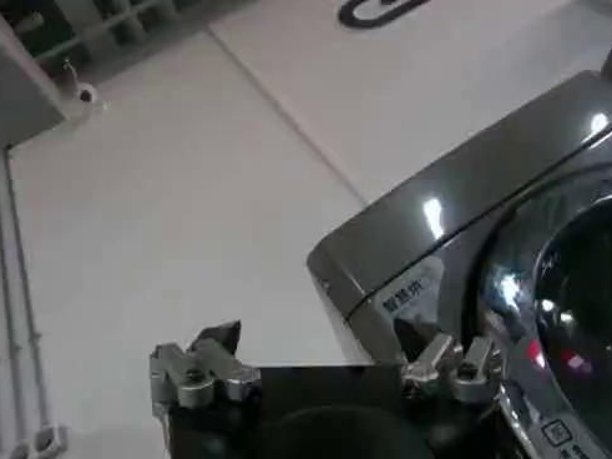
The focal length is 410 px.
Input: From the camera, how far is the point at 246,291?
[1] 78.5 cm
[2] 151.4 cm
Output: 2
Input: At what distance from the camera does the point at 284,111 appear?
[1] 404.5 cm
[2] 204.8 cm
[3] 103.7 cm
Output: 2
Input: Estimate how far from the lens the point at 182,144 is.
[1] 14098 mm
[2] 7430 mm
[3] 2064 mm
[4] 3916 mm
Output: 3
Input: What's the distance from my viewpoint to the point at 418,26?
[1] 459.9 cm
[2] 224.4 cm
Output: 2
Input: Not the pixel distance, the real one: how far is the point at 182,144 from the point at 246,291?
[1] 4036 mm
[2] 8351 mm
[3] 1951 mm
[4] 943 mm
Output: 4
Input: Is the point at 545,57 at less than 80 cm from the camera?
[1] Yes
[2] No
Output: 2
